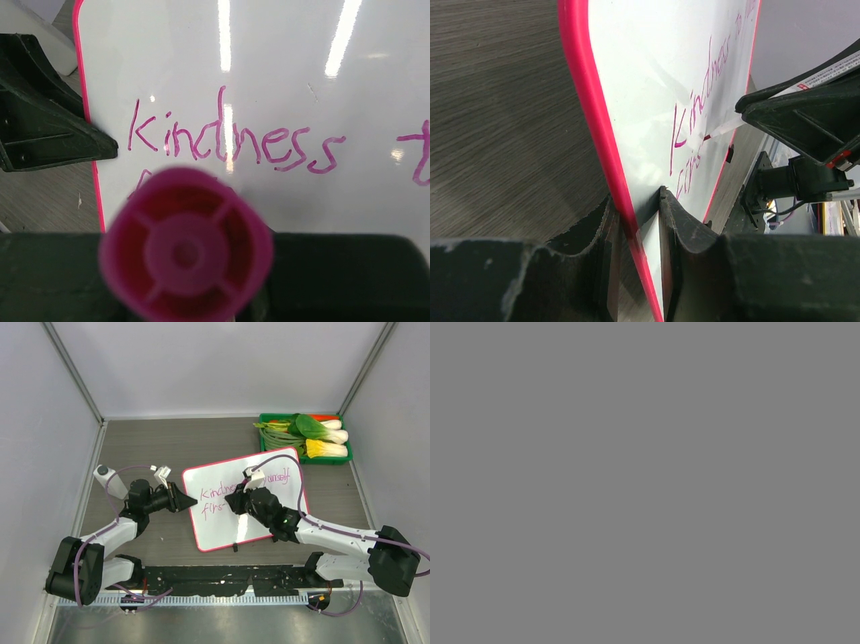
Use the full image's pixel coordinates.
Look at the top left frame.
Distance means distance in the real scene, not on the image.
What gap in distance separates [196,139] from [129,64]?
0.073m

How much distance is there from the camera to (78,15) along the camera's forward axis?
0.196 m

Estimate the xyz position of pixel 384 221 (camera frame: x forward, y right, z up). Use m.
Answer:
(0.133, 0.086, -0.031)

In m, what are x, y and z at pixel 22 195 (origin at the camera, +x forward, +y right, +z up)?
(0.421, -0.312, -0.057)

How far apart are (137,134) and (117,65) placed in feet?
0.168

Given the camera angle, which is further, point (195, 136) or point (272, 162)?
point (195, 136)

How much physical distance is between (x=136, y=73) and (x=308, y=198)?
14.1 centimetres

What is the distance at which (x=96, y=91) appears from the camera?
20.8 cm

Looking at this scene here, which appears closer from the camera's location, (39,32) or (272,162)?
(272,162)

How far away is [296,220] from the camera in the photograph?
15.5 cm

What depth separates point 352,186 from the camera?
0.444 ft

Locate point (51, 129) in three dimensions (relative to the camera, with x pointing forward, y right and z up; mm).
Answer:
(203, -129, 25)

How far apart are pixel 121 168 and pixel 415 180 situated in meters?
0.196

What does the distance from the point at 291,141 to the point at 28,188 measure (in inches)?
17.55

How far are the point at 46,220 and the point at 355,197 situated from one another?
414 mm

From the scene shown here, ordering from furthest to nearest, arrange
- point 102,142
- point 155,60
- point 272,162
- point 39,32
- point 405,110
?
point 39,32
point 102,142
point 155,60
point 272,162
point 405,110

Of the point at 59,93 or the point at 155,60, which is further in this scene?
the point at 59,93

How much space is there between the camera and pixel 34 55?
0.701ft

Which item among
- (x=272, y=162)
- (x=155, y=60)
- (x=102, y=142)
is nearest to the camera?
(x=272, y=162)

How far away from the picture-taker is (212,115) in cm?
16.4

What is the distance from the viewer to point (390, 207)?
13.0cm

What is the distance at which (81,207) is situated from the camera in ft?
1.203

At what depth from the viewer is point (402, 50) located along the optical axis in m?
0.112
